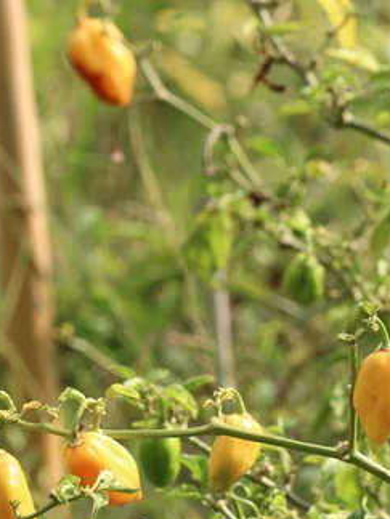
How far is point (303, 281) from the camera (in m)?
2.118
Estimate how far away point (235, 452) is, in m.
1.825
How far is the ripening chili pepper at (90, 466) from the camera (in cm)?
180.9
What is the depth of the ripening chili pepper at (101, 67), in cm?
226.2
